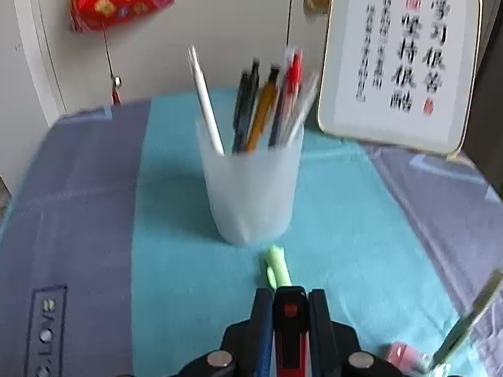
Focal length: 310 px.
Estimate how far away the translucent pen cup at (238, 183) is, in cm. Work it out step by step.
Real size ≈ 6.6 cm
Endpoints: (205, 180), (295, 189)
Size in pixels = √((295 − 205)² + (189 − 180)²) = 90 px
Depth = focal length × real size / size in pixels = 310 × 6.6 / 90 = 22.7 cm
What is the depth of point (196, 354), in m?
0.19
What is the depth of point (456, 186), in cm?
33.3
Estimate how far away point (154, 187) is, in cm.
29.0
